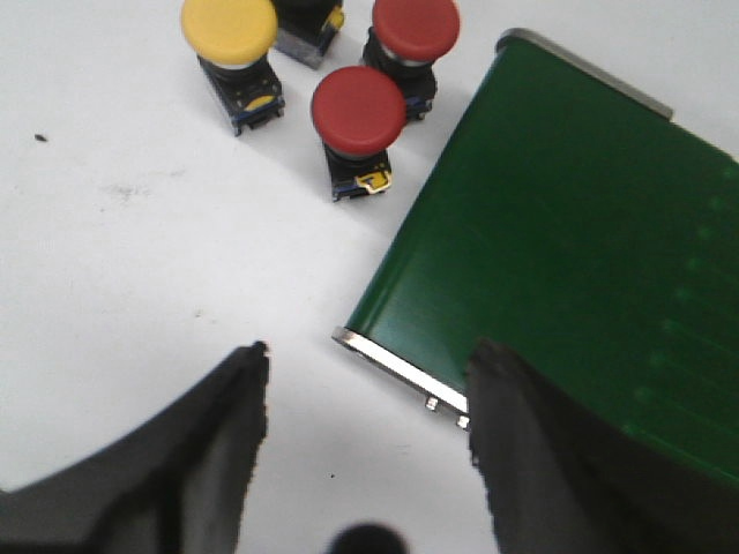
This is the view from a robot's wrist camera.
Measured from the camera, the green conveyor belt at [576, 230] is 23.5 cm away.
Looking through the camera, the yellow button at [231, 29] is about 22.8 cm away.
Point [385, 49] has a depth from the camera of 24.3 cm.
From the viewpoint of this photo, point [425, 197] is 23.3 cm away.
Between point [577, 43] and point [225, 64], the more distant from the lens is point [577, 43].
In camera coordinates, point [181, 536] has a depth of 7.6 cm.
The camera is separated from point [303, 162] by 29.9 cm.
